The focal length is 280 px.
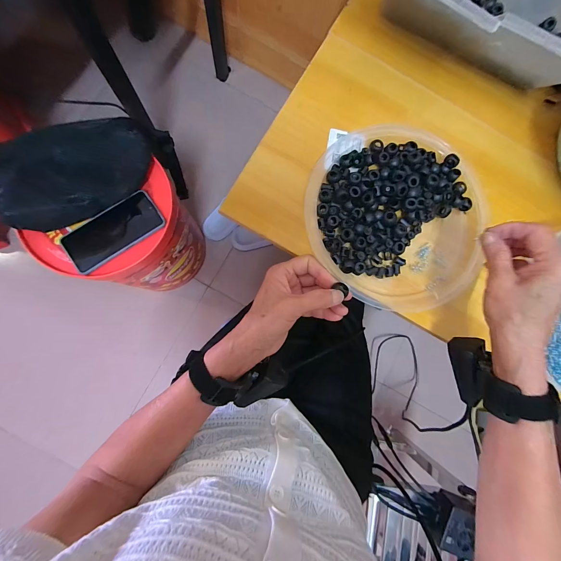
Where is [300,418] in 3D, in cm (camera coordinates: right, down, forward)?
(2.8, 18.8, 37.8)

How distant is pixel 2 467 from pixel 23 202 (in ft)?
4.720

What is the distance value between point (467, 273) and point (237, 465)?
0.349m

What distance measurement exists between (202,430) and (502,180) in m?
0.521

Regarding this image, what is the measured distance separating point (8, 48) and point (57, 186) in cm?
98.9

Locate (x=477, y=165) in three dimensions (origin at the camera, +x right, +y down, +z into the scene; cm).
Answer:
(28.5, -16.7, 40.2)

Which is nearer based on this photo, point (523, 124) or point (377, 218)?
point (377, 218)

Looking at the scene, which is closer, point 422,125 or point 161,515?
point 161,515

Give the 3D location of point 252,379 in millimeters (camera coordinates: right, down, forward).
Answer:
(-30, 108, 304)

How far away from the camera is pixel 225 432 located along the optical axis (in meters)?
0.333

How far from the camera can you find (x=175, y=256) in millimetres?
616

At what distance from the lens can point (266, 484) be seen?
0.287 m

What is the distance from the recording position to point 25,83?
1009mm

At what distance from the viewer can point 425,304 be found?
1.151 ft

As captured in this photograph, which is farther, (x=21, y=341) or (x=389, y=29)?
(x=21, y=341)

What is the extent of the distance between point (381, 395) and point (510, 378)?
0.658m

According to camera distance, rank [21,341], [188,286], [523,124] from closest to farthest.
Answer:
[523,124] < [188,286] < [21,341]

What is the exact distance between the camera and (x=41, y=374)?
124.9 centimetres

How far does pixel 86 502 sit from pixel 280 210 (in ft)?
1.106

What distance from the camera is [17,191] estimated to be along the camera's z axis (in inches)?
16.92

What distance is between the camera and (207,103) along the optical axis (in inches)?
36.02

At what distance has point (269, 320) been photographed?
0.260m

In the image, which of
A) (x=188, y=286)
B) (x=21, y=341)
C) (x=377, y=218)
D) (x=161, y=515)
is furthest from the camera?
(x=21, y=341)
